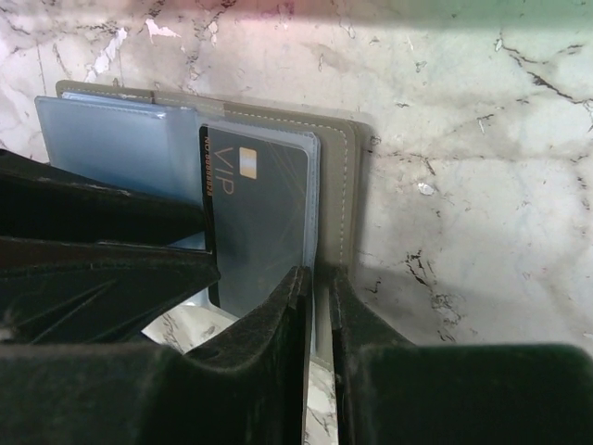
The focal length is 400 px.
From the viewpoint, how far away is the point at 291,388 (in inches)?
3.82

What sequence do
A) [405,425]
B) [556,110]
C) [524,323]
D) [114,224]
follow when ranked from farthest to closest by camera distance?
[114,224], [524,323], [556,110], [405,425]

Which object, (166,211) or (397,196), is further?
(166,211)

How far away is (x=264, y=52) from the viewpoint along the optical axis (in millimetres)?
148

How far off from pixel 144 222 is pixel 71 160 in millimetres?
54

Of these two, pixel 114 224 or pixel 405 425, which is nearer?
pixel 405 425

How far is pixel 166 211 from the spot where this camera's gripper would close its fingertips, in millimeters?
72

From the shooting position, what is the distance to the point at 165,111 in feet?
0.537

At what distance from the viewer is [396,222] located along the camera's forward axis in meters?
0.137

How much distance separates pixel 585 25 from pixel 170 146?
144 mm

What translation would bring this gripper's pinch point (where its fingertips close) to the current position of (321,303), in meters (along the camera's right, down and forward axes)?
(0.002, 0.013, 0.014)

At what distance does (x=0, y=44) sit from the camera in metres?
0.249

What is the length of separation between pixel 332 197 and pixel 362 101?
34mm

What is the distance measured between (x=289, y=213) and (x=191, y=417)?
0.113 metres

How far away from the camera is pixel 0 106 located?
272mm

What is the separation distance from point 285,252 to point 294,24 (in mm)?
83

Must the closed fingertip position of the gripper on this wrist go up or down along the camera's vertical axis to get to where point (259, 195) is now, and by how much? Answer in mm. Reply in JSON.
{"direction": "up", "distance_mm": 30}

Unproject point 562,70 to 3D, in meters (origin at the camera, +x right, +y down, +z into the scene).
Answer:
(0.069, -0.039, 0.098)

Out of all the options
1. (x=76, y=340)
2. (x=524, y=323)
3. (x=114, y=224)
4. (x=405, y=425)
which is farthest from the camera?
(x=114, y=224)

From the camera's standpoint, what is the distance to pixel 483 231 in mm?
121

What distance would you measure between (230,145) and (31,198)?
0.074 meters

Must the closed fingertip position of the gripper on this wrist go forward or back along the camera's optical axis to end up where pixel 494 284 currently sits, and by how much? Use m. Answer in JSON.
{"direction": "back", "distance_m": 0.025}

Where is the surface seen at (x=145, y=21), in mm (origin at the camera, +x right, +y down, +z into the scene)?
(-64, -86, 177)

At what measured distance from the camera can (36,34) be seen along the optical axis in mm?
226

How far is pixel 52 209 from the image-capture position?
16.0 centimetres

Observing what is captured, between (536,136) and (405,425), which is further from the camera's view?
(536,136)

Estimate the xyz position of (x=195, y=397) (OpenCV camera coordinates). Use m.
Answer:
(-0.011, 0.019, 0.044)
